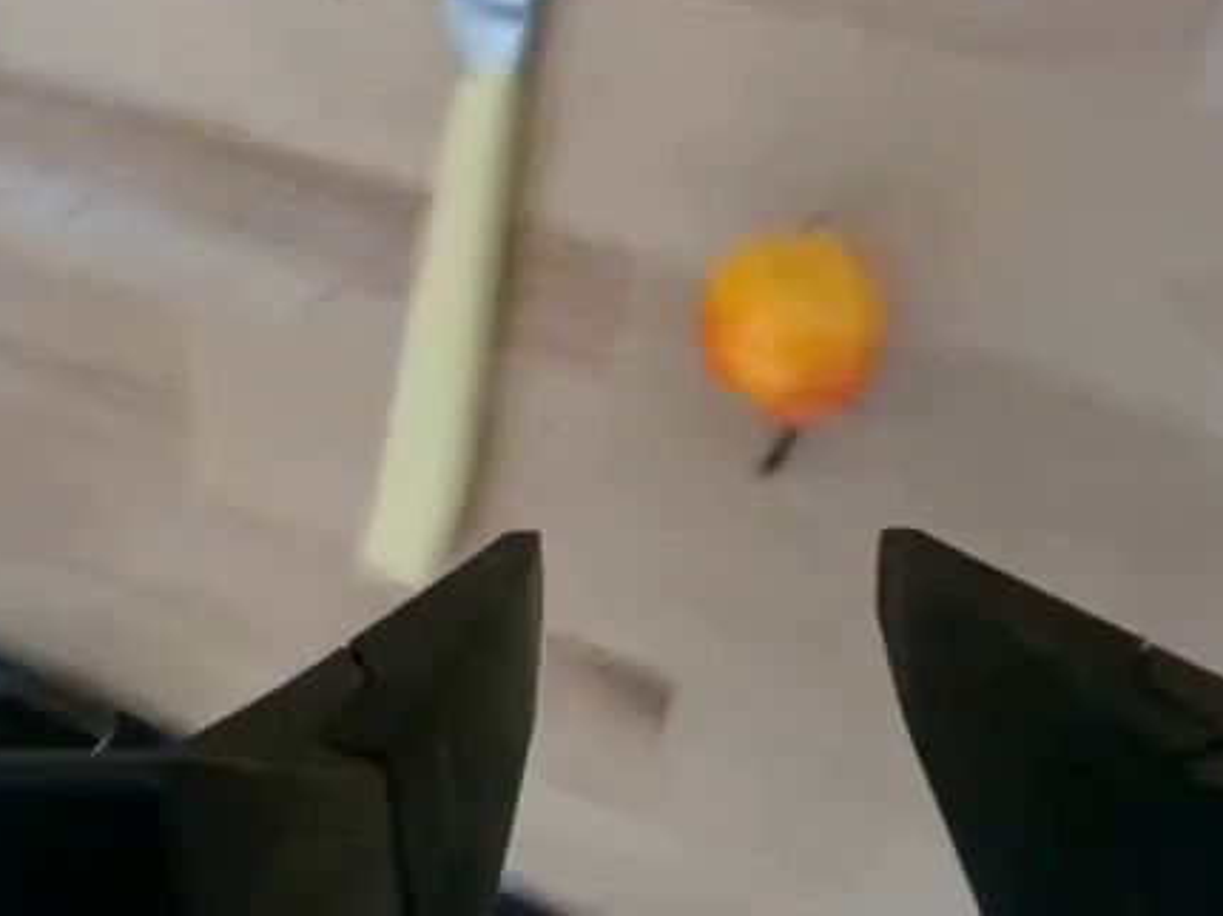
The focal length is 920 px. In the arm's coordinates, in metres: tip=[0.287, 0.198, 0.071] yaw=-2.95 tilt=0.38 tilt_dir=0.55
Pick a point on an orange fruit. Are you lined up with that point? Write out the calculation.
Orange fruit: pixel (794, 314)
Going straight down, the gripper lands at: (785, 394)
Gap right in the picture ≈ 0.000 m
Gap up in the picture ≈ 0.013 m
Picture right, in the arm's axes = (cos(yaw), sin(yaw)) = (cos(-2.95), sin(-2.95)) = (-0.982, -0.190)
Picture up, in the arm's axes = (-sin(yaw), cos(yaw)) = (0.190, -0.982)
Move = gap right × picture right + gap up × picture up = 0.000 × (-0.982, -0.190) + 0.013 × (0.190, -0.982) = (0.002, -0.013) m
Goal = tip + move = (0.287, 0.198) + (0.002, -0.013) = (0.289, 0.185) m
Distance to move = √(0.002² + (-0.013)²) = 0.013 m
Lined up (within 0.02 m)? 0.013 < 0.02, so yes
